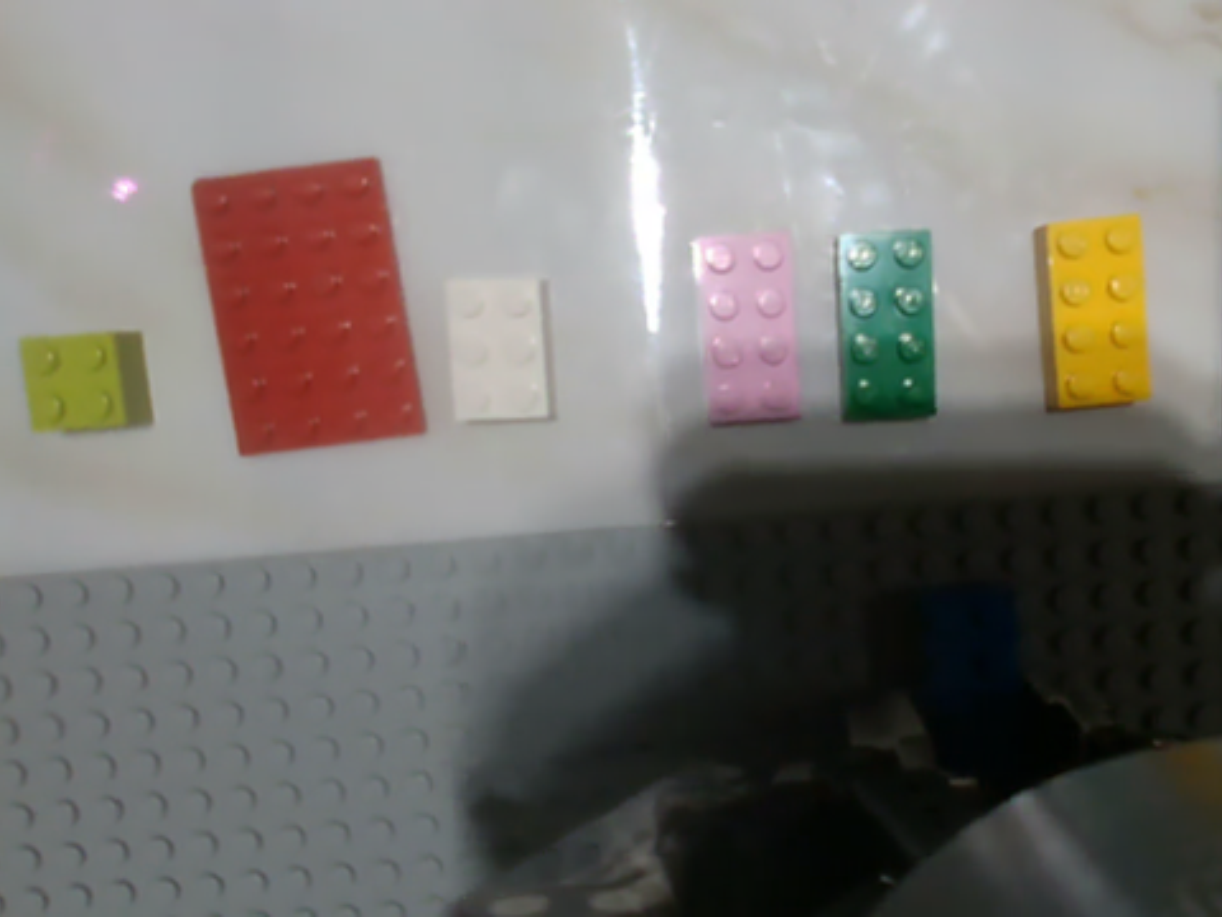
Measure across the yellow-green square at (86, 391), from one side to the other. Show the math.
True span ~ 1.6 cm
Edge pixels: (83, 335), (89, 432)
Span in the image = sqrt((89 - 83)**2 + (432 - 335)**2) = 97 px
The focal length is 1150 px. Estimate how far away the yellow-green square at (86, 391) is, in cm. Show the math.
Distance = focal length * true span / span in the image = 1150 * 1.6 / 97 = 19.0 cm
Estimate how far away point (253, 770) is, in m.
0.207
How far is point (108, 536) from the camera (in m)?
0.202
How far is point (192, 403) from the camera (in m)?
0.200
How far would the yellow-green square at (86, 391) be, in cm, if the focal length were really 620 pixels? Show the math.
Distance = focal length * true span / span in the image = 620 * 1.6 / 97 = 10.2 cm
